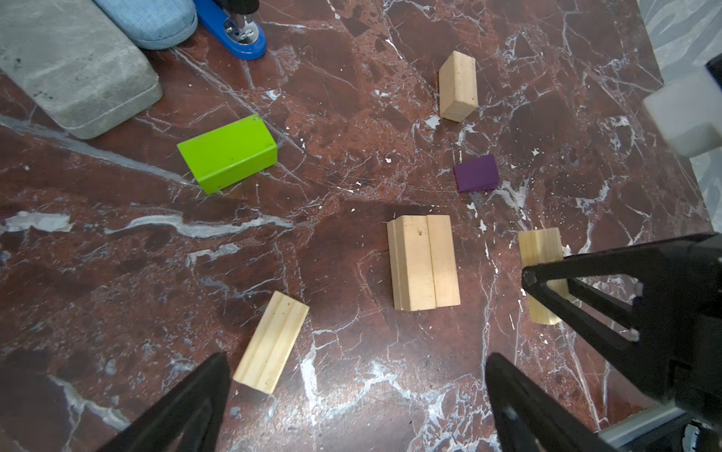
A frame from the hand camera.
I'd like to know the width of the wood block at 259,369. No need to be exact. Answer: 3 centimetres
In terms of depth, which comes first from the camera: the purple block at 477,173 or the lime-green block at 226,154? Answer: That's the lime-green block.
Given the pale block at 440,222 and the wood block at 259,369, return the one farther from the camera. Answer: It's the pale block.
